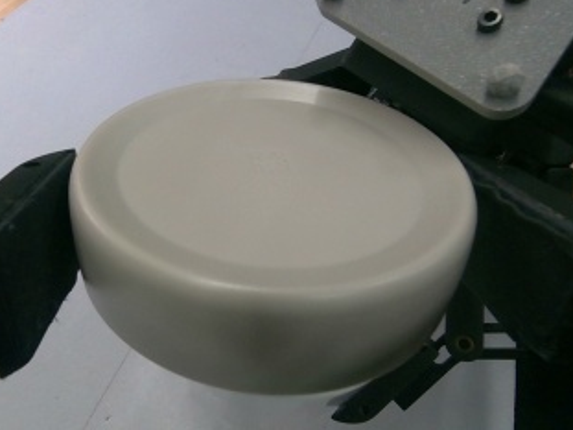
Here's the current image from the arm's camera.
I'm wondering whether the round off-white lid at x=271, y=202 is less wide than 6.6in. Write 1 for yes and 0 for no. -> 1
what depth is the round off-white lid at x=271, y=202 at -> around 74mm
